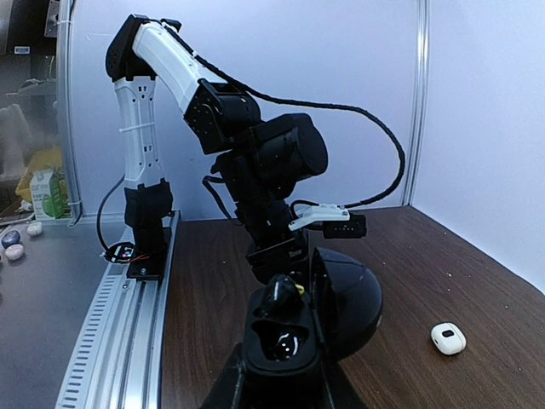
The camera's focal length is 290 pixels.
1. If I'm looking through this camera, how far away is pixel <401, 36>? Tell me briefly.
Pixel <401, 36> is at a depth of 28 in.
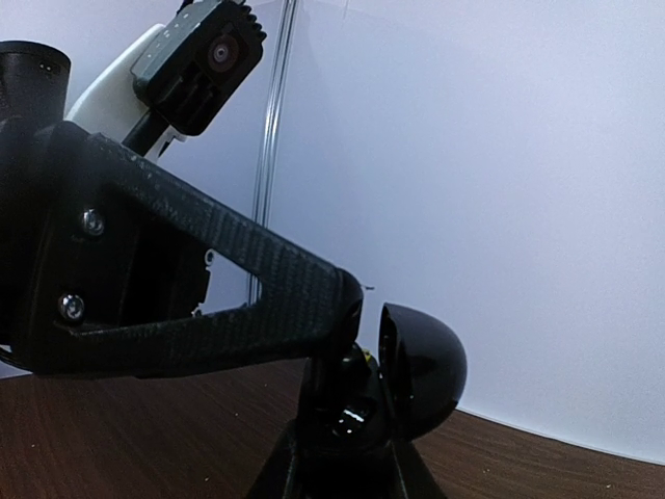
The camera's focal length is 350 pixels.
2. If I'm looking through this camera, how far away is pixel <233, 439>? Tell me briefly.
Pixel <233, 439> is at a depth of 17 in.
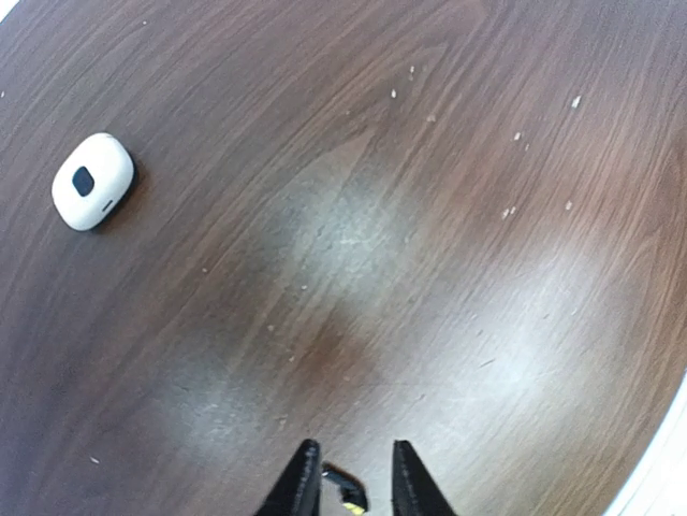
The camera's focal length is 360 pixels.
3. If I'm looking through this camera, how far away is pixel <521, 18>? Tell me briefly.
Pixel <521, 18> is at a depth of 8 in.
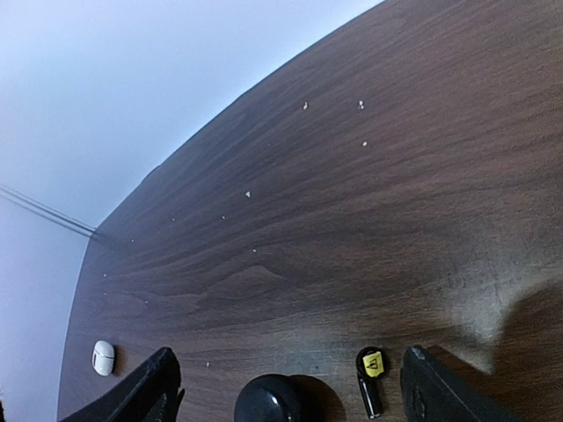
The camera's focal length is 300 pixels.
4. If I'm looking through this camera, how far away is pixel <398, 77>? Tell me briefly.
Pixel <398, 77> is at a depth of 7 in.
